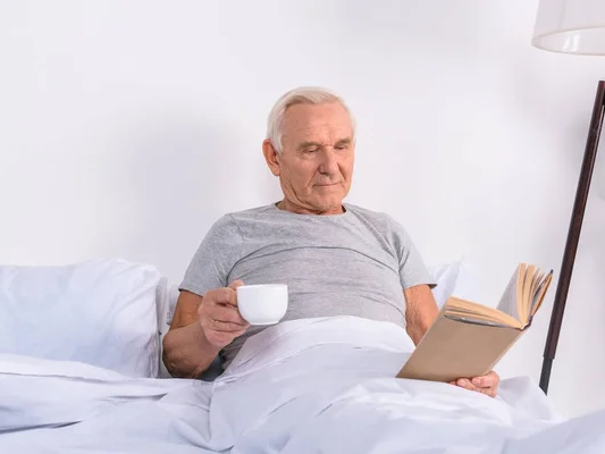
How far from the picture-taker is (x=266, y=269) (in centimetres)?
210

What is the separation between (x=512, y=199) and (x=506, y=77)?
0.39 metres

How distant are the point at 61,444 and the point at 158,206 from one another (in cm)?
100

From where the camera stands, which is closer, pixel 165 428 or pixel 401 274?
pixel 165 428

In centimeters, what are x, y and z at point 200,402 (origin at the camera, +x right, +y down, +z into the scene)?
(-21, 37, 185)

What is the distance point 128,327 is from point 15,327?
247 mm

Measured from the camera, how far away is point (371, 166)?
106 inches

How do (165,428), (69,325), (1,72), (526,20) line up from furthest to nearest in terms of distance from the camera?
(526,20) > (1,72) > (69,325) > (165,428)

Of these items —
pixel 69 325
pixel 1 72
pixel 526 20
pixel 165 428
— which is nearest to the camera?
pixel 165 428

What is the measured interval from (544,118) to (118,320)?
1544 mm

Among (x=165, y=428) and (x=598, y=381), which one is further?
(x=598, y=381)

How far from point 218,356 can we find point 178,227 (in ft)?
1.77

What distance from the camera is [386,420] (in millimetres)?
1357

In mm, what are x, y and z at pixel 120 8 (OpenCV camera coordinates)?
(-504, -607, 2454)

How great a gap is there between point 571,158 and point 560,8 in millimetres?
640

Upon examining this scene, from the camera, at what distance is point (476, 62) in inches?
109

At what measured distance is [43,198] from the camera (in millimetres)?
2410

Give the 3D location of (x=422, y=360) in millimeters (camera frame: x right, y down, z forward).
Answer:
(214, 237, 1562)

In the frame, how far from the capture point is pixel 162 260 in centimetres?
250

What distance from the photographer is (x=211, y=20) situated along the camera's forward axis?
8.29 feet

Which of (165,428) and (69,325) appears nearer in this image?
(165,428)

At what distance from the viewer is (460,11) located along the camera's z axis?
8.98 ft

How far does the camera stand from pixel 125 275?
2.11 meters
